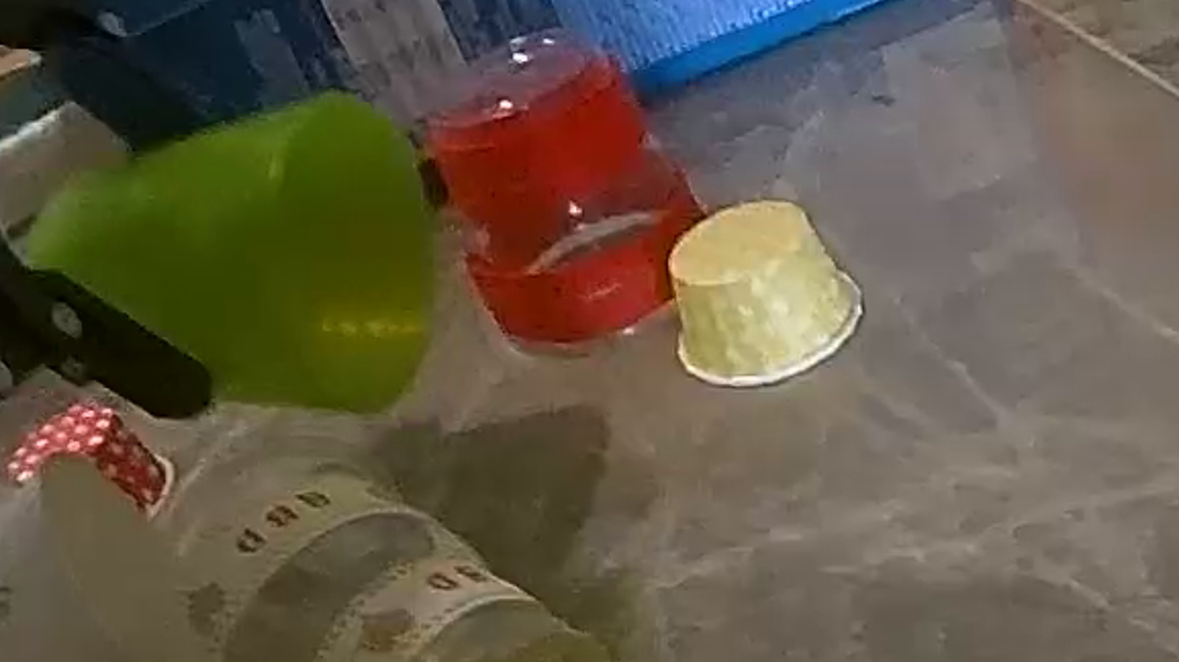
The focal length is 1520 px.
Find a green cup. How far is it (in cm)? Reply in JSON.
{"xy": [272, 250], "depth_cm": 31.9}
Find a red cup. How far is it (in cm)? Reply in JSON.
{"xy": [567, 195], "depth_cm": 40.2}
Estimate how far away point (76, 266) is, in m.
0.336
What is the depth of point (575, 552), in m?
0.351
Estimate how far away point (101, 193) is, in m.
0.340
